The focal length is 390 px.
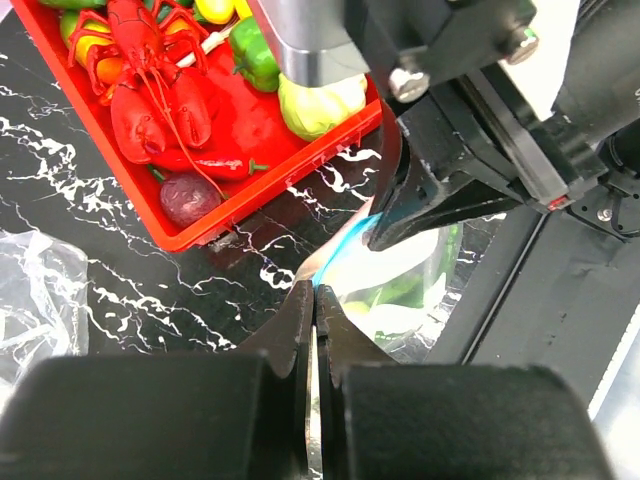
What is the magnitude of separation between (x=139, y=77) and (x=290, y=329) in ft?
1.314

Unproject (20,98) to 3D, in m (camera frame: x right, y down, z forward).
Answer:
(-0.395, -0.191, 0.506)

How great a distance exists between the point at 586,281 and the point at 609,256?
38mm

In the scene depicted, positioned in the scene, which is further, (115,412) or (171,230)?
(171,230)

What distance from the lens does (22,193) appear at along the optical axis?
18.92 inches

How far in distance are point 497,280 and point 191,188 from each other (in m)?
0.337

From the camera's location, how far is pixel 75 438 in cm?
3.2

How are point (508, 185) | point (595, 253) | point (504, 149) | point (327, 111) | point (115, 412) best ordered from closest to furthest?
point (115, 412) → point (504, 149) → point (508, 185) → point (327, 111) → point (595, 253)

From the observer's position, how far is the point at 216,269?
44.5 cm

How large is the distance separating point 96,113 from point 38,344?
0.840 ft

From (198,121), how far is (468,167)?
34.1 centimetres

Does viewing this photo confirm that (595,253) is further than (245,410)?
Yes

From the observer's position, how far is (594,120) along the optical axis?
0.388 ft

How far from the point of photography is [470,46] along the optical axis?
73 millimetres

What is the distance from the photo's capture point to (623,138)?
1.352 feet

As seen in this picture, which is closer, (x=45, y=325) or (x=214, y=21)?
(x=45, y=325)

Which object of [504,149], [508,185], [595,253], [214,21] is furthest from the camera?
[214,21]

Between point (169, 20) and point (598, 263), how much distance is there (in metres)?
0.551

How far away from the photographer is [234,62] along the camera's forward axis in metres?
0.457

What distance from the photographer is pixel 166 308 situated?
44.1 centimetres

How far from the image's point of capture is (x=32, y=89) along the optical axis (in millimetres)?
507

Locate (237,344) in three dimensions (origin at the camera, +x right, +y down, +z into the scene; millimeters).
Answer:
(-92, 111, 429)

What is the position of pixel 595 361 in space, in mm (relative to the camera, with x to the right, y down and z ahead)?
(282, 121, 397)
